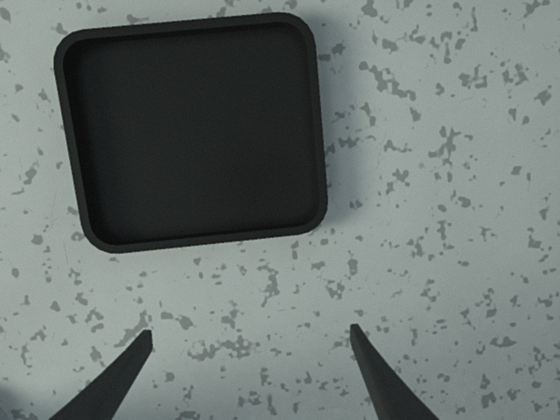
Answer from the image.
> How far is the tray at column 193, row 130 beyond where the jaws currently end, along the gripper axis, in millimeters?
Something like 158 millimeters.
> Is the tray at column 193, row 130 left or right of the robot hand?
Left, judging by the image.
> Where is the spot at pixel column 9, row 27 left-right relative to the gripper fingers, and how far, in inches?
It's 6.5 inches left.
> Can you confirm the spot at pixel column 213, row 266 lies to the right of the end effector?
No.
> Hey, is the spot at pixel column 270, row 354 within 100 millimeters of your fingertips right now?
No.
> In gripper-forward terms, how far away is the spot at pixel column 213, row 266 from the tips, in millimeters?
It's 160 millimeters.
